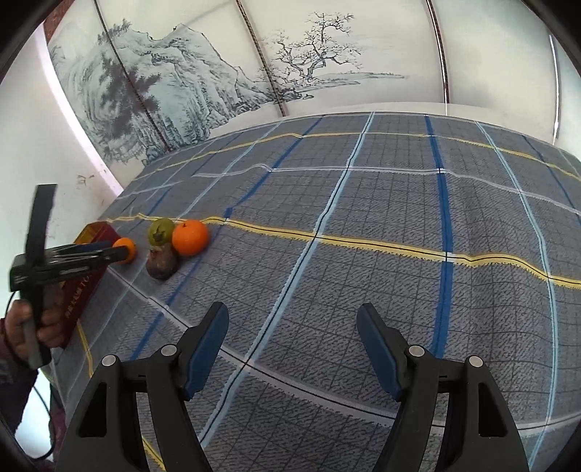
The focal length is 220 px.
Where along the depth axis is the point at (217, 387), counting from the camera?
11.5 cm.
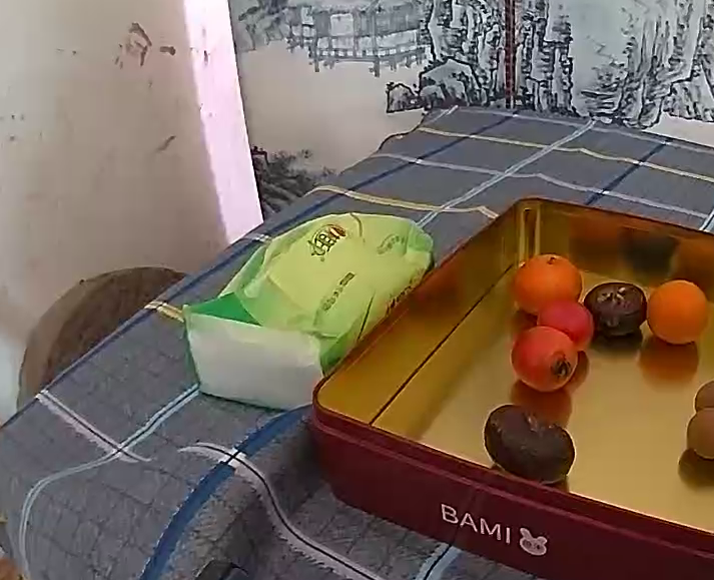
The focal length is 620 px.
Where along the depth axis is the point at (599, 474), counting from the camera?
25.0 cm.
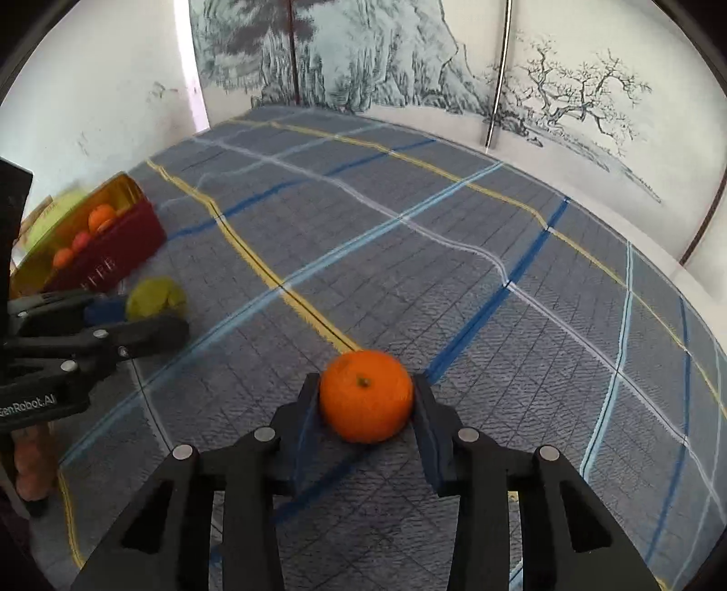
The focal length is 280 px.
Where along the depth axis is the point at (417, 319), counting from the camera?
14.7 cm.
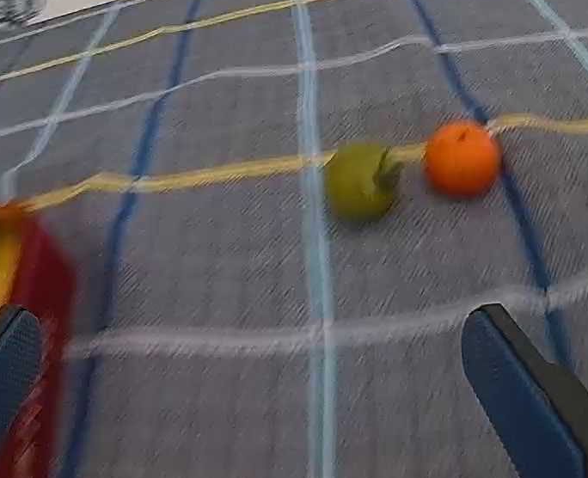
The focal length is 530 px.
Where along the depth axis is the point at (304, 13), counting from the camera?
42.5 cm.
